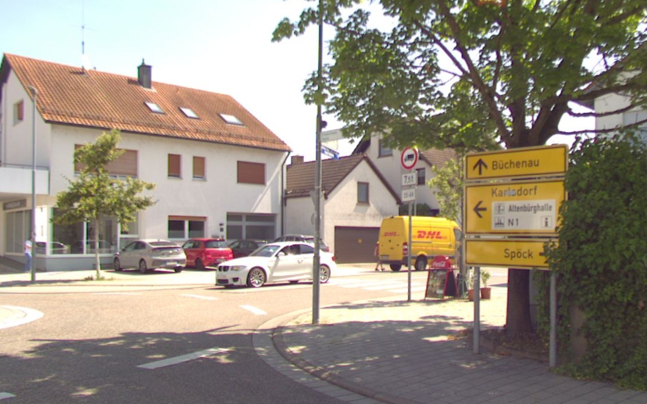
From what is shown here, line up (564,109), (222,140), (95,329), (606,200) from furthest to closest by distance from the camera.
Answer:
(222,140), (95,329), (564,109), (606,200)

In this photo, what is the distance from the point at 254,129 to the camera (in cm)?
3773

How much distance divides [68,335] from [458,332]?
20.8ft

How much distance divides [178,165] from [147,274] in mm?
7788

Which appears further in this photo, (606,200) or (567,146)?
(567,146)

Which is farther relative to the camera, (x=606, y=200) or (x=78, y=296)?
(x=78, y=296)

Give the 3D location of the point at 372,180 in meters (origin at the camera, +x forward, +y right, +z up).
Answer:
(35.94, 2.92, 1.24)

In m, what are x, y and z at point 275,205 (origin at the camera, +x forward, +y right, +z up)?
(35.85, -2.78, -0.17)

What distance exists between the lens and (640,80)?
830 cm

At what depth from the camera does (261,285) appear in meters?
18.8

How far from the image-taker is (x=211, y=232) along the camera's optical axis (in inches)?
1302

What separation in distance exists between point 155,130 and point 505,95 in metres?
23.4

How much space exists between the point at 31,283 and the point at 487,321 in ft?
62.4

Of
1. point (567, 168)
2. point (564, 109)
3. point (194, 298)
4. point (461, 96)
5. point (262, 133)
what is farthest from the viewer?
point (262, 133)

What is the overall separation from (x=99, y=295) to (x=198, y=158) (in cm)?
1540

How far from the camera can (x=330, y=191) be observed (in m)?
33.7

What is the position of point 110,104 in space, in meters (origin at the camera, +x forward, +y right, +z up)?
(32.78, -11.19, 4.98)

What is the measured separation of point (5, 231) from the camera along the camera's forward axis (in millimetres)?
34268

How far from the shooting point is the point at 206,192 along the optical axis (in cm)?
3305

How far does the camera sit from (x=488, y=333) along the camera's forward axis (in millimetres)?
9581

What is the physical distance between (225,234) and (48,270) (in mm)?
9085

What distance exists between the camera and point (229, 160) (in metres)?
34.0
